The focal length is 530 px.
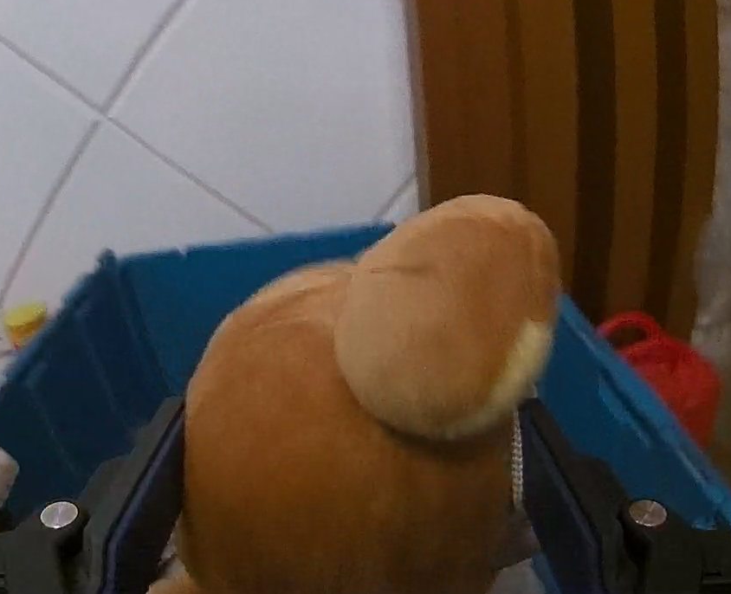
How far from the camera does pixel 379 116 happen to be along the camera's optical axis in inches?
28.98

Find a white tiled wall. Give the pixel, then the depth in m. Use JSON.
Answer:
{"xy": [19, 35], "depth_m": 0.574}

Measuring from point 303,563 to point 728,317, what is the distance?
1042 millimetres

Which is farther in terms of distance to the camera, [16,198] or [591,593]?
[16,198]

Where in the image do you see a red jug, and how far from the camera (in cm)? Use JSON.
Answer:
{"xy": [669, 373], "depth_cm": 65.4}

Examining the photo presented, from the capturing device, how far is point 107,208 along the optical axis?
0.71 metres

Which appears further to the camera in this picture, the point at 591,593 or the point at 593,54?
the point at 593,54

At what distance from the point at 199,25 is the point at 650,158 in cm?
66.2

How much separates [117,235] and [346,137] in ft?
1.20

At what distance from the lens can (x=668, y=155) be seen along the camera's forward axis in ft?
2.27

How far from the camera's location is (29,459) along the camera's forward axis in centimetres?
30.0

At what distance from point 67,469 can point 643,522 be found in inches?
15.49

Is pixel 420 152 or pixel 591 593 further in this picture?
pixel 420 152

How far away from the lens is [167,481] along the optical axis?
3.60 inches

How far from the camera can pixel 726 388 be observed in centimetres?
91.7

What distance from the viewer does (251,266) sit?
0.55m

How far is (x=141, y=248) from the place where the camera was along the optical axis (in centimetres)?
74.3

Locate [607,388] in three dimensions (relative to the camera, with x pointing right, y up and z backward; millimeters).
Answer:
(134, -52, -274)

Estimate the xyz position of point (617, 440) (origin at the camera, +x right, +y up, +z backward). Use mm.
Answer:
(135, -78, -258)
